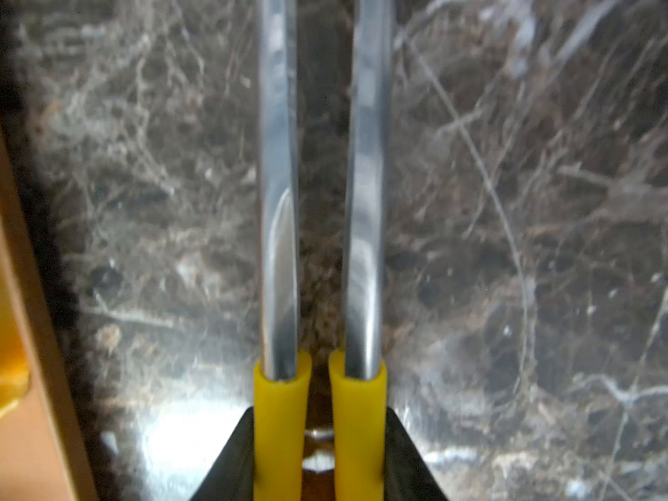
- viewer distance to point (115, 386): 9.0 cm
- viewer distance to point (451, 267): 9.2 cm
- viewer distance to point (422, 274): 9.1 cm
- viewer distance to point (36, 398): 8.5 cm
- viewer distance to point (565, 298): 9.5 cm
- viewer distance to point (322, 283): 9.0 cm
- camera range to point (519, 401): 9.9 cm
